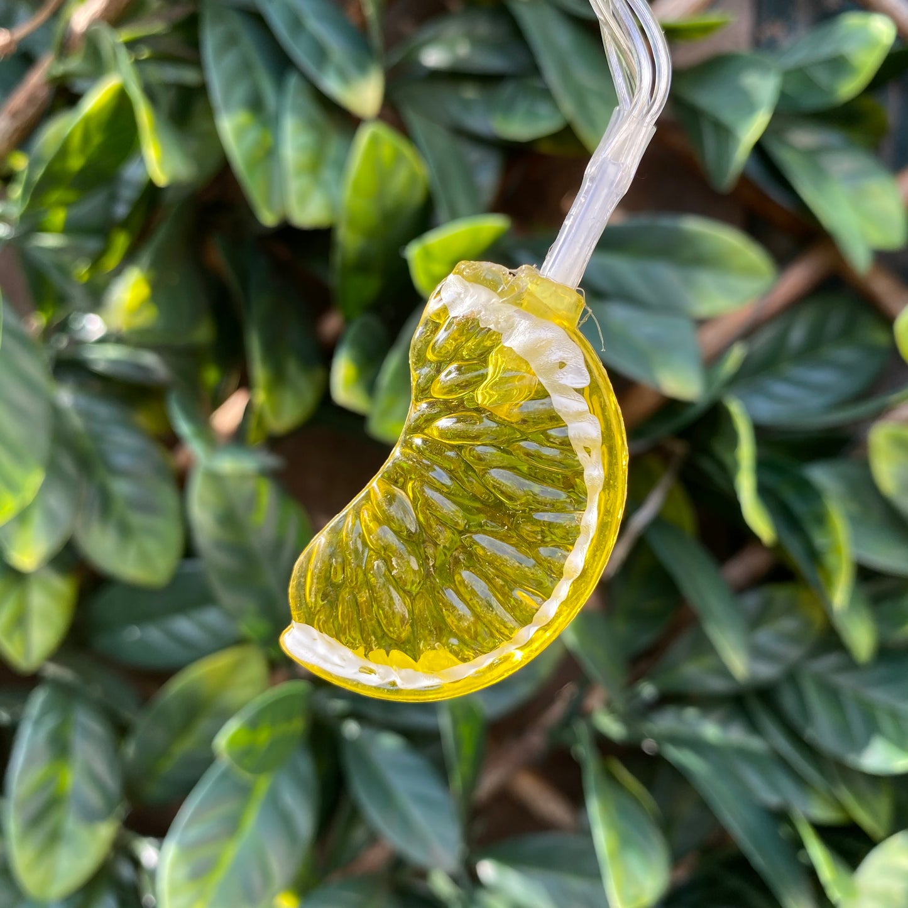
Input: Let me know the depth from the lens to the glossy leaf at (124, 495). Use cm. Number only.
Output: 20.4
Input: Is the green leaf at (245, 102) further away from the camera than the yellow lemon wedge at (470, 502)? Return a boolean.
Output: True
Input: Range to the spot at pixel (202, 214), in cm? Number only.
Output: 21.8
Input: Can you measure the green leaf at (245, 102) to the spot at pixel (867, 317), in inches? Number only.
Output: 4.7
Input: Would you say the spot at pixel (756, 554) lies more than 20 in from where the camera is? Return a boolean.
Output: False
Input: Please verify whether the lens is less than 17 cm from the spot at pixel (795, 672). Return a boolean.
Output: False
